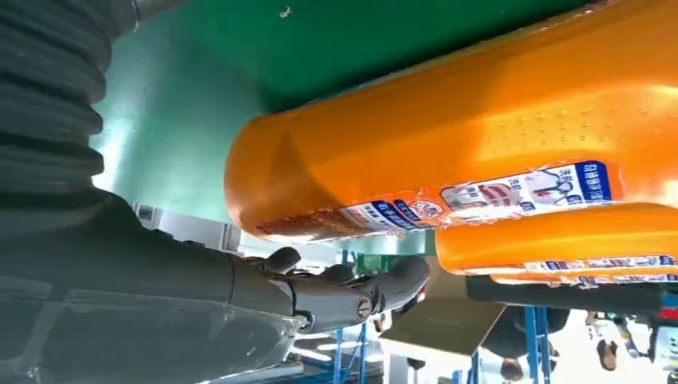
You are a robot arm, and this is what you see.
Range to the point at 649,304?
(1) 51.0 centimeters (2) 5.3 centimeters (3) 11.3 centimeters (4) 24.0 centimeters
(1)
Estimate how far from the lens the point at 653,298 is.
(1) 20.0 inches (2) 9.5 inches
(1)
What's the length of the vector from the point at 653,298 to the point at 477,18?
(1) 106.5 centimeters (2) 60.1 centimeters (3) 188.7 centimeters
(2)
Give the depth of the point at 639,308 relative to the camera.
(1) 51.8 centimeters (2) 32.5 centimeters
(1)
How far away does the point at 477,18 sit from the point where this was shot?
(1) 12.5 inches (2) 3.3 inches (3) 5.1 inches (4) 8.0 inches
(3)
